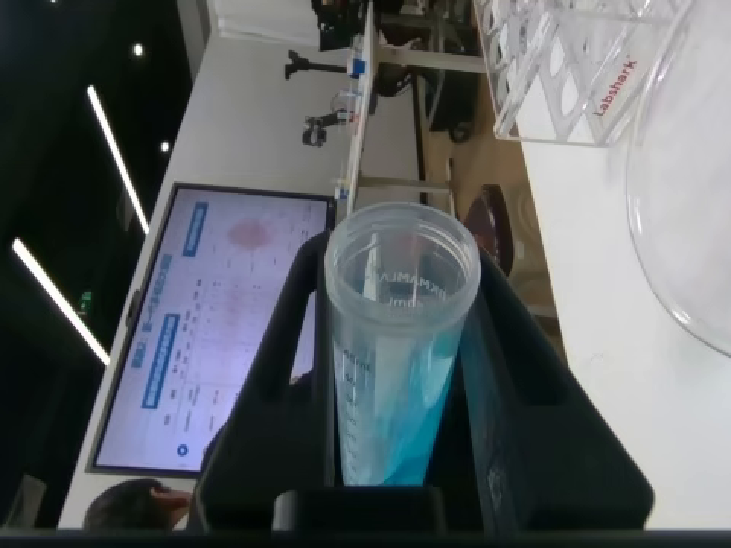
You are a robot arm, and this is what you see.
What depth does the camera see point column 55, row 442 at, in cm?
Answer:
It's about 444.9 cm away.
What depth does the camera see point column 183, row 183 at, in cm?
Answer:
Looks like 335.7 cm.
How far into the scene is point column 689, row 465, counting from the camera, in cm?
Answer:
22.5 cm or so.
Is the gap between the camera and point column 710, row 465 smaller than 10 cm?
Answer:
No.
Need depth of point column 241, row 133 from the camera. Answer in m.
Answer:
Looks like 3.832 m.
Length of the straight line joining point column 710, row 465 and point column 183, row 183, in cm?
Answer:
Approximately 351.6 cm.
